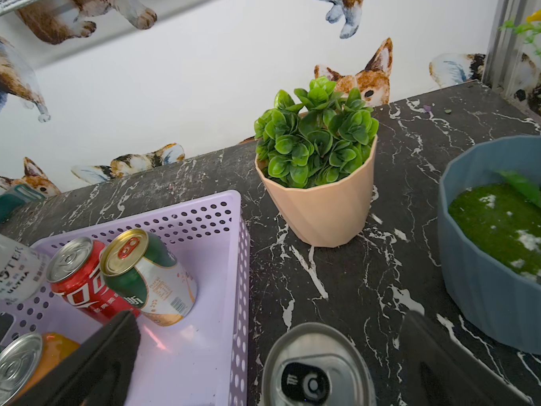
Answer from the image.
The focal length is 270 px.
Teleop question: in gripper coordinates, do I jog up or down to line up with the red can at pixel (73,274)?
Down.
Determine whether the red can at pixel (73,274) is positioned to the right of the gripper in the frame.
No.
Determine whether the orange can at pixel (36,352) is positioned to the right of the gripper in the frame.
No.
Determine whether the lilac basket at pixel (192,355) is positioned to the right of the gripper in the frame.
No.
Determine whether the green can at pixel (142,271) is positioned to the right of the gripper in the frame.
No.
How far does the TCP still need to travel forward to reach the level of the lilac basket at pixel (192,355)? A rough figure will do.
12 centimeters.
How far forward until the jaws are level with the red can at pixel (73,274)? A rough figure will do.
15 centimeters.
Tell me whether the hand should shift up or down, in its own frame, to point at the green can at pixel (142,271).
Down.
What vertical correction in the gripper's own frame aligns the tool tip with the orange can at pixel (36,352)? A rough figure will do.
Down 15 centimeters.
